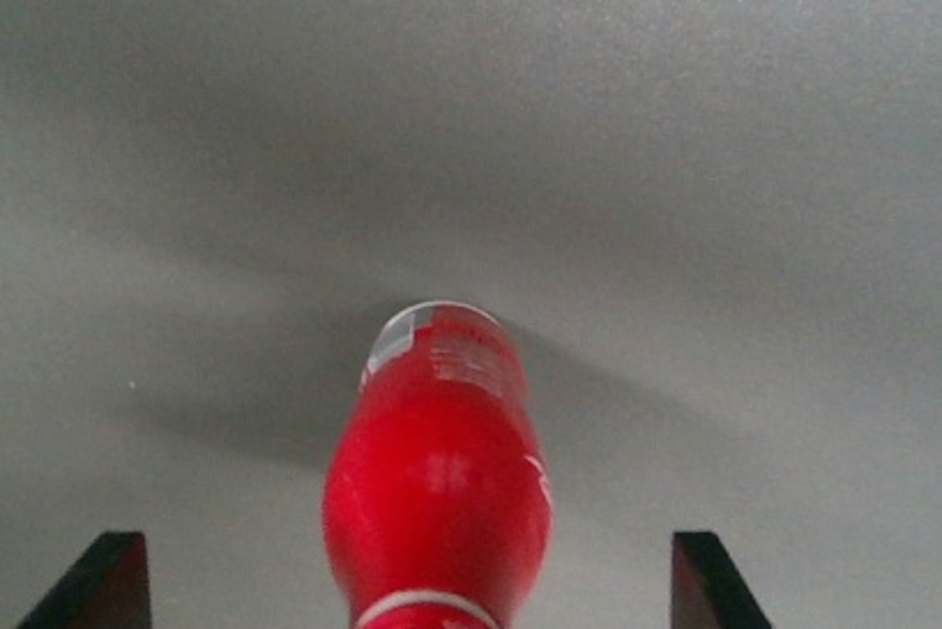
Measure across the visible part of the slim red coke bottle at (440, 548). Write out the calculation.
Actual size ≈ 4.3 cm
Edges: (328, 548), (544, 548)
Apparent size = 544 - 328 = 216 px
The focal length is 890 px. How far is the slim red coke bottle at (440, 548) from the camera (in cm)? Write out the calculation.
Depth = focal length × actual size / apparent size = 890 × 4.3 / 216 = 17.7 cm
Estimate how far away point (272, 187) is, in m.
0.293
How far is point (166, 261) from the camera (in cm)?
29.6
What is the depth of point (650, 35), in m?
0.288
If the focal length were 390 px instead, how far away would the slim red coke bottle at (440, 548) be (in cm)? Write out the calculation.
Depth = focal length × actual size / apparent size = 390 × 4.3 / 216 = 7.8 cm
